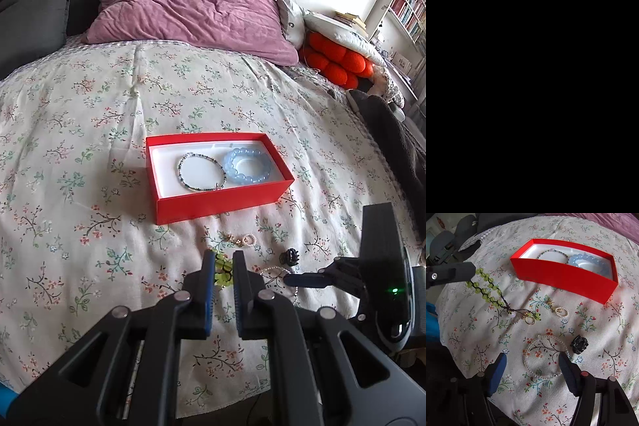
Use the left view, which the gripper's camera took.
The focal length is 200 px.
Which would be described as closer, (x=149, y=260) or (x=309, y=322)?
(x=309, y=322)

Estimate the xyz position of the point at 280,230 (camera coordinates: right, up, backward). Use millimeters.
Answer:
(95, -25, -272)

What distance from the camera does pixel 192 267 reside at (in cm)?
22.3

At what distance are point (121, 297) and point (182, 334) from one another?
14.7cm

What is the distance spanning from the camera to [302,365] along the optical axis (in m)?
0.042

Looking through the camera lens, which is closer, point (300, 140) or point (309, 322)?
point (309, 322)

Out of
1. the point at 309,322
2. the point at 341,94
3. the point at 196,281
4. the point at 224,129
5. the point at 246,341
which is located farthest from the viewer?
the point at 341,94

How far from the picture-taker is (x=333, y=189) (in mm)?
342

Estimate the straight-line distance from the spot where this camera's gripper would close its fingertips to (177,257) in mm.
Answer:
106

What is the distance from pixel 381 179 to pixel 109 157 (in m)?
0.599

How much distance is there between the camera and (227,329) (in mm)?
192

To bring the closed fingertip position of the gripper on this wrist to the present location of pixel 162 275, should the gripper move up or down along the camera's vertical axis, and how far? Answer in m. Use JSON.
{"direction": "down", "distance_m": 0.038}

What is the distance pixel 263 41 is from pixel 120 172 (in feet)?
2.428

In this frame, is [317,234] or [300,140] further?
[300,140]

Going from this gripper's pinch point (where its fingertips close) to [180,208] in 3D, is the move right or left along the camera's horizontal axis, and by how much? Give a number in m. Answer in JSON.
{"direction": "left", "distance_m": 0.042}

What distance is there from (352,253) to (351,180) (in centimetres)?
18.5

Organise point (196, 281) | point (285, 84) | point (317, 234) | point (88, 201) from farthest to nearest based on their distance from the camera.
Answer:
point (285, 84) → point (317, 234) → point (88, 201) → point (196, 281)

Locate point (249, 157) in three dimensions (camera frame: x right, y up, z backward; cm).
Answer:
(5.1, 7.8, -27.5)

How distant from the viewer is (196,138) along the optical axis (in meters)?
0.254

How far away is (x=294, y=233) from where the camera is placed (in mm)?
275

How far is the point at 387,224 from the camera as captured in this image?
0.101 meters

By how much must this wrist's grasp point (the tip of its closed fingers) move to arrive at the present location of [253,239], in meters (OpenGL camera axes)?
(0.048, -0.005, -0.133)

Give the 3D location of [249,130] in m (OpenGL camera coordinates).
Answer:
(0.071, 0.163, -0.367)

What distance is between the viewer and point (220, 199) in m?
0.231

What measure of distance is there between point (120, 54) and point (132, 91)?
16.9 centimetres

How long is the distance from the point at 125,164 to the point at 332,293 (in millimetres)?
349

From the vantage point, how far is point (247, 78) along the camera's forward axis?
437 mm
